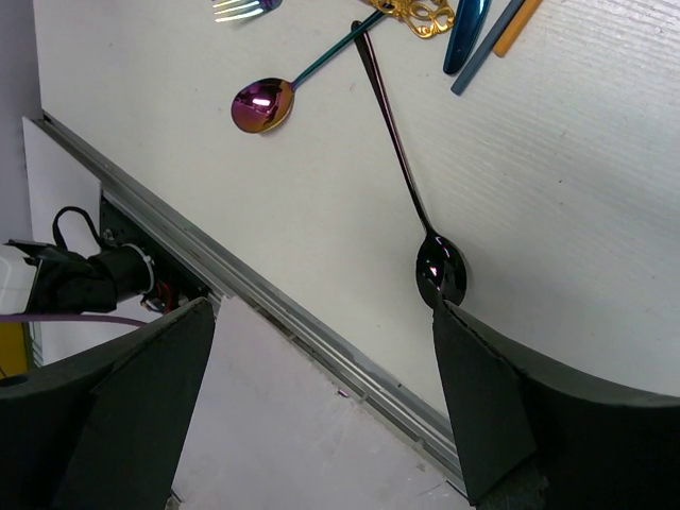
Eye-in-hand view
Q: The point at x=409, y=152 and the knife seen at x=469, y=32: which is further from the camera?
A: The point at x=409, y=152
Q: What is the distance between the camera and the point at x=536, y=264, in centimetres?
A: 26.9 cm
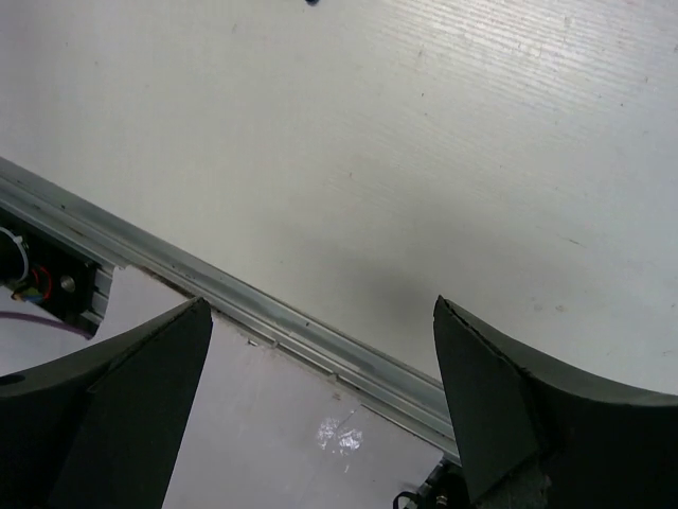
Q: The point at x=297, y=349 and the counter seen at x=477, y=127: which is further from the camera?
A: The point at x=297, y=349
Q: What is the distance between the camera and the point at x=13, y=320, in centimetres?
A: 51.7 cm
